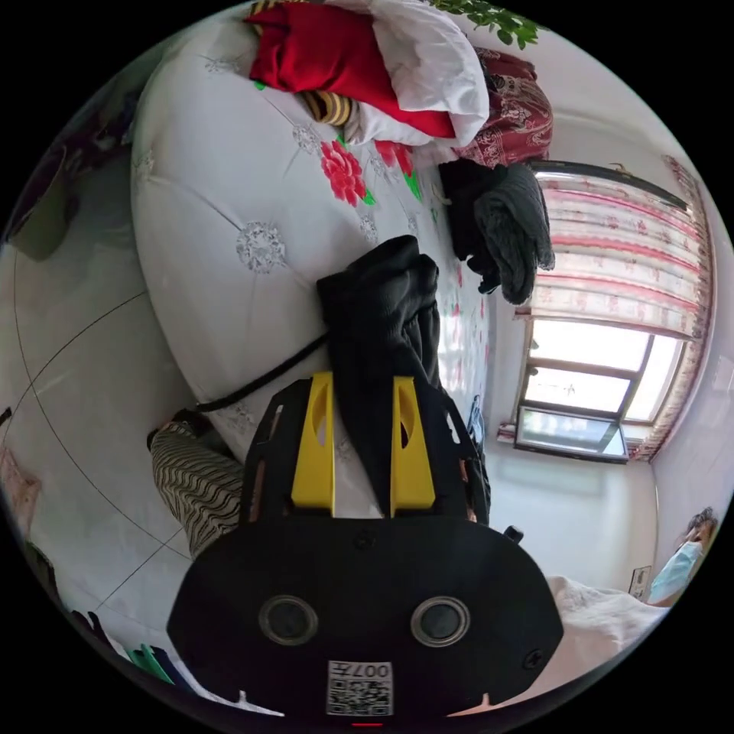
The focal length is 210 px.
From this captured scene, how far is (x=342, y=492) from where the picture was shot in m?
0.227

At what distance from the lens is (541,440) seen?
206.9cm

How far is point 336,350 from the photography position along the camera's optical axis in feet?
0.579

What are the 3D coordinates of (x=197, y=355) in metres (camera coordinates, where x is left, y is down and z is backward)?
(0.107, -0.012, -0.107)

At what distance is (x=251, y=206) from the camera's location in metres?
0.106

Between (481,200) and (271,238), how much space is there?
52.9cm

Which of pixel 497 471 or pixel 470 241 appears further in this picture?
pixel 497 471

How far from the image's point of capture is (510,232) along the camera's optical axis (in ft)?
1.355

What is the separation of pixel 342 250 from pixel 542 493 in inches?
111.00

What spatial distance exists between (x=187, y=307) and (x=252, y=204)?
8.2 cm

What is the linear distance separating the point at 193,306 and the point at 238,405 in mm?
73

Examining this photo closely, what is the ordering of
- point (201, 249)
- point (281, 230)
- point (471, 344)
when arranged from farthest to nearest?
point (471, 344), point (281, 230), point (201, 249)

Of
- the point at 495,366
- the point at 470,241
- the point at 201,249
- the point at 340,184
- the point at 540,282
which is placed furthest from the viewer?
the point at 495,366

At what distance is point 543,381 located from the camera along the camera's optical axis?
2045 millimetres

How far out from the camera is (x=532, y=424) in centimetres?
222.0

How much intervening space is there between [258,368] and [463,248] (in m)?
0.668

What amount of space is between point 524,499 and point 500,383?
1353 millimetres

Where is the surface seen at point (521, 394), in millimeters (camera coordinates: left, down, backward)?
(-1850, 235, -2224)

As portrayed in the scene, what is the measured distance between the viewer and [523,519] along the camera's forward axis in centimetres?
154.8

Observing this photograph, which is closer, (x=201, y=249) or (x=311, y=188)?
(x=201, y=249)

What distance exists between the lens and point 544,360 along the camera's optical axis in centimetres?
191.0

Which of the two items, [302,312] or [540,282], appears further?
[540,282]

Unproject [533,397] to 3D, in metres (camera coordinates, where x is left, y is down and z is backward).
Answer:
(-2.042, 0.280, -2.216)
